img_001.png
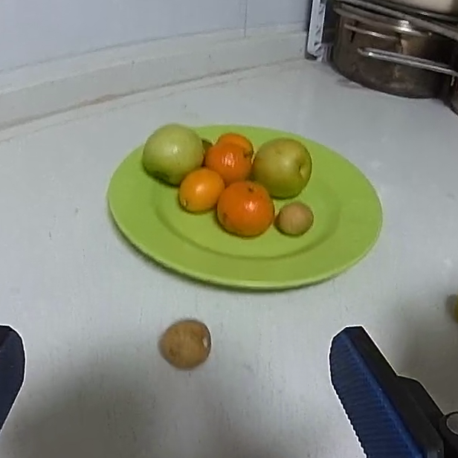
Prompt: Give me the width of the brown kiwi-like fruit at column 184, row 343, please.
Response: I'd estimate 30mm.

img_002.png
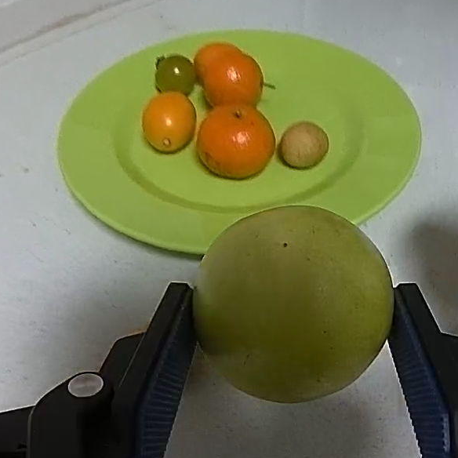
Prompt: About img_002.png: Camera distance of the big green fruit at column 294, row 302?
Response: It's 96mm away.

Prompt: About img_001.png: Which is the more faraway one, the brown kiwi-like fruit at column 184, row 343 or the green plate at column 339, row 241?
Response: The green plate lies farther out.

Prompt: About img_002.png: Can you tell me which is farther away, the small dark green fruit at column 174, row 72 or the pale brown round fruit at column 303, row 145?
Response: My answer is the small dark green fruit.

